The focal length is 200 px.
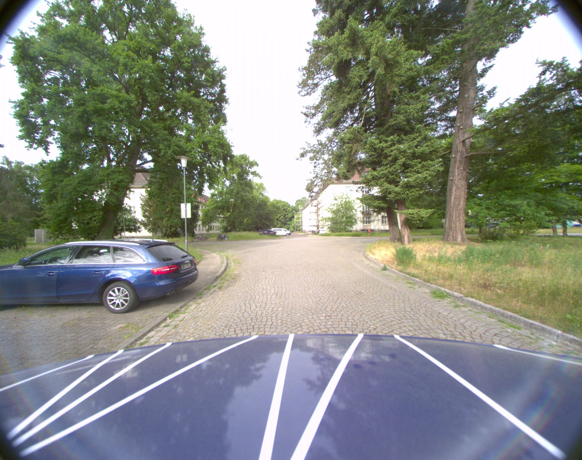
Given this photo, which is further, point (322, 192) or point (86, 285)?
point (322, 192)

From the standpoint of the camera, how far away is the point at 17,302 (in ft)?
12.9

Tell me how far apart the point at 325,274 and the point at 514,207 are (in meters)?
9.74

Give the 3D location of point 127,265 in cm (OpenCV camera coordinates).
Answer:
(-342, 69, 424)

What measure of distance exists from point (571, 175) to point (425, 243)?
1740cm

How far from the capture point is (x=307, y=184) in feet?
55.3

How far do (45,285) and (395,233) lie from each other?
15557mm

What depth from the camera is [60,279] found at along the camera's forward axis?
4000mm

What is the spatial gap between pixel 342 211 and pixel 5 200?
89.9 metres

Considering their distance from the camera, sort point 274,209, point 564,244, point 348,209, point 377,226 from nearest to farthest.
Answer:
1. point 564,244
2. point 348,209
3. point 377,226
4. point 274,209

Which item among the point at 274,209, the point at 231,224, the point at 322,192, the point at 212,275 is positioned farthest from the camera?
the point at 274,209

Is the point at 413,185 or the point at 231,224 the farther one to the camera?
the point at 231,224

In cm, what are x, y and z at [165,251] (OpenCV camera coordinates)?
(-309, 45, 497)

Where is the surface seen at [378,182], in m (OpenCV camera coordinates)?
(4.97, -2.82, 11.74)

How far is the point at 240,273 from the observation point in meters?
8.37

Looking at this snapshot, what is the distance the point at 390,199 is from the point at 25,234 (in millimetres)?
30946

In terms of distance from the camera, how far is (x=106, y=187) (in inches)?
593

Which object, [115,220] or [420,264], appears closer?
[420,264]

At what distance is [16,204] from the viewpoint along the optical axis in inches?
2146

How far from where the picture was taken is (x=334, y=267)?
8742mm

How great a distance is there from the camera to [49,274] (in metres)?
4.01

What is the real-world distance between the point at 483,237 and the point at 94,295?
21.0 meters

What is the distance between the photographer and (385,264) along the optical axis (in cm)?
891
